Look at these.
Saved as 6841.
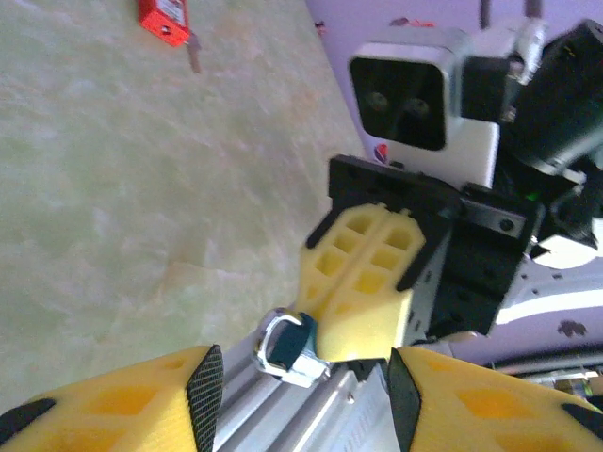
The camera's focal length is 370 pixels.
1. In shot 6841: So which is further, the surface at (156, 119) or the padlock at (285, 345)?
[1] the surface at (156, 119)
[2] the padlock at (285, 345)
[1]
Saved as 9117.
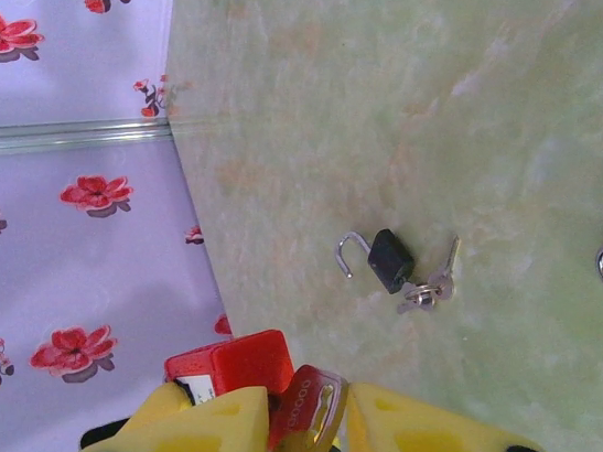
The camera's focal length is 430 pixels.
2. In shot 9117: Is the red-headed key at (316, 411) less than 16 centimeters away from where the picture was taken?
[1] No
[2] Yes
[2]
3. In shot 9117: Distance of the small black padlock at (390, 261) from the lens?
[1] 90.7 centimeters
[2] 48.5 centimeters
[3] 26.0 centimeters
[3]
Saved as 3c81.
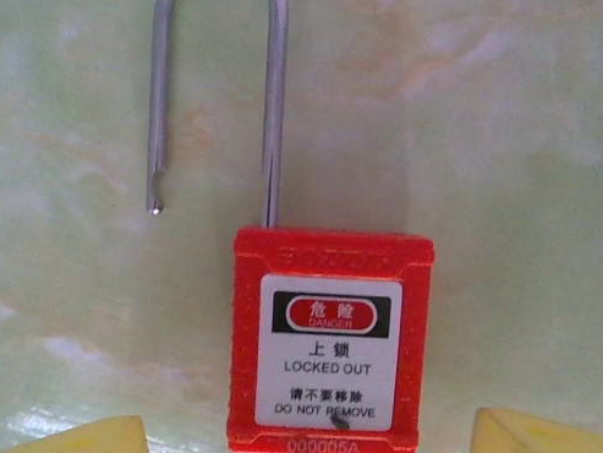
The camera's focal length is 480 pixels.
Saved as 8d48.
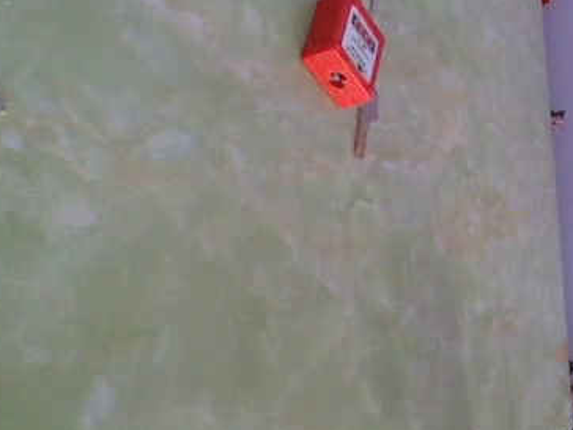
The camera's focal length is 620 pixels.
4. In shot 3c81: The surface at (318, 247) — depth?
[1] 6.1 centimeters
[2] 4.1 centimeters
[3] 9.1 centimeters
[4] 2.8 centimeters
[3]
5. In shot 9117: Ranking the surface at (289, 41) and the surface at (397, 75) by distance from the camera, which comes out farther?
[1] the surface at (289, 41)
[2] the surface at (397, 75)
[1]
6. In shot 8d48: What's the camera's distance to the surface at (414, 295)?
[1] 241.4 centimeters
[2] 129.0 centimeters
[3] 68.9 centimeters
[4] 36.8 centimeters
[4]
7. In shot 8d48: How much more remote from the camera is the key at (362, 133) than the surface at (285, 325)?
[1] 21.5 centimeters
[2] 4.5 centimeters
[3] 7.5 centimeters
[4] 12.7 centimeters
[3]
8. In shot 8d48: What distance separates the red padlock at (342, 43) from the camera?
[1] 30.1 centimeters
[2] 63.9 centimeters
[1]
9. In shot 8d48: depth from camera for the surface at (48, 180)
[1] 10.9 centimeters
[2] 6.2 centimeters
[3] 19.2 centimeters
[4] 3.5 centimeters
[3]
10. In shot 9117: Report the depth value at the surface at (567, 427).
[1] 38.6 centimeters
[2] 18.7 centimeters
[2]
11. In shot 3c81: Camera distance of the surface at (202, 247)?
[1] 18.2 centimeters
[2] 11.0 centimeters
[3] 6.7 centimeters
[2]
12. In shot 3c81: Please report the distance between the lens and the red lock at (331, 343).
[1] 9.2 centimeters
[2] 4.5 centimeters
[1]
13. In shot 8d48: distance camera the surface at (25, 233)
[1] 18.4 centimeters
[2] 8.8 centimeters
[1]
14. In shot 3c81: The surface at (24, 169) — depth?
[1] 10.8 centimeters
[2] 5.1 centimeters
[1]
